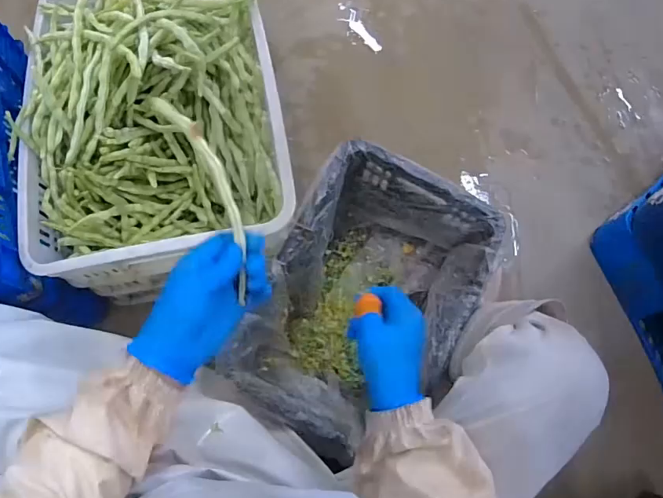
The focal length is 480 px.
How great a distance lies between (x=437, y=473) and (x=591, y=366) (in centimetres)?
17.5

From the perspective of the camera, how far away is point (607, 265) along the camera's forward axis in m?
0.79

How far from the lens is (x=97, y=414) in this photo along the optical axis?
1.034 feet

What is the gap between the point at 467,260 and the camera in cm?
68.5

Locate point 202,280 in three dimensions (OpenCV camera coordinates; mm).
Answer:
(-106, 26, 386)

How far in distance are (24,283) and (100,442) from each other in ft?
1.17

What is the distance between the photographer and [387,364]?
41.4 cm

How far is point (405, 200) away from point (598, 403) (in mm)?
450

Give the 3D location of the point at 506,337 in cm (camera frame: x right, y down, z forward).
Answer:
(18.2, 8.8, 46.9)

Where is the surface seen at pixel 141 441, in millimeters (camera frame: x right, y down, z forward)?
(-146, 151, 335)

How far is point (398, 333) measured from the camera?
0.42 m

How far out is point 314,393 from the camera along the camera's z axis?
69.3 centimetres

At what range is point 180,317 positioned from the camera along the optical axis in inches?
14.36

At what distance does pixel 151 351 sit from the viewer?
35.5 cm

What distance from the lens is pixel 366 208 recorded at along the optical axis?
31.77 inches

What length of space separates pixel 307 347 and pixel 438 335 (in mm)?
247
